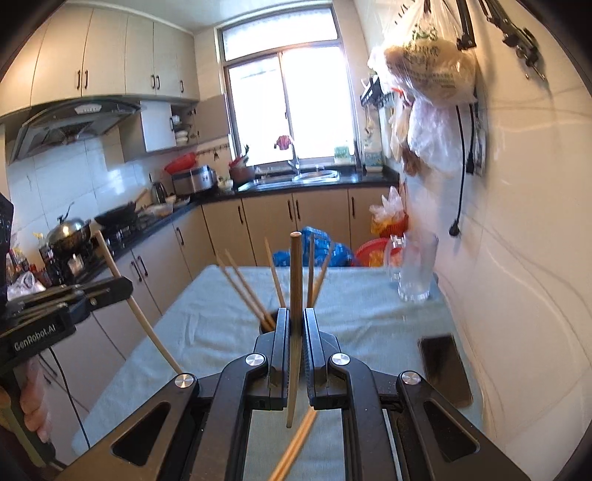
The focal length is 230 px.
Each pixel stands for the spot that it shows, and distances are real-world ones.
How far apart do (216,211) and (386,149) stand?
1.31 metres

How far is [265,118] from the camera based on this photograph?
1796mm

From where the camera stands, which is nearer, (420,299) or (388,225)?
(420,299)

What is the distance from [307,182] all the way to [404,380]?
59.24 inches

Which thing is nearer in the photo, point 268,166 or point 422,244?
point 422,244

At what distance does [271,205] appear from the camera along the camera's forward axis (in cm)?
152.1

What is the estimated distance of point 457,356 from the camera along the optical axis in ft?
0.98

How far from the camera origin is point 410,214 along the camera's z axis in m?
1.09

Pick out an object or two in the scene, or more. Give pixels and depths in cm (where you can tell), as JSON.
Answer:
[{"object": "clear glass", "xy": [414, 270]}, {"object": "dark phone", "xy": [444, 366], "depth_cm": 29.4}, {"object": "dark holder", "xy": [267, 326]}]

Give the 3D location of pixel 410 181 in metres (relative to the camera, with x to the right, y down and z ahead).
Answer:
(0.615, -0.383, 1.016)

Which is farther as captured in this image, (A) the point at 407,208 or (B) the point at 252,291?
(A) the point at 407,208

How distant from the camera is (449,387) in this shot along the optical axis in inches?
10.07

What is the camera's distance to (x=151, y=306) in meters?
1.12

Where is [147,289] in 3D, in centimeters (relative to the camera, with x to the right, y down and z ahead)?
(-82.0, 18.9, 109.6)

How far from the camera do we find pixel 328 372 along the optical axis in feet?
0.25

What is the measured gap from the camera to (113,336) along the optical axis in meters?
0.83

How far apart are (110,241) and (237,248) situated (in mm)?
966

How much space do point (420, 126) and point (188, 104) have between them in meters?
2.06
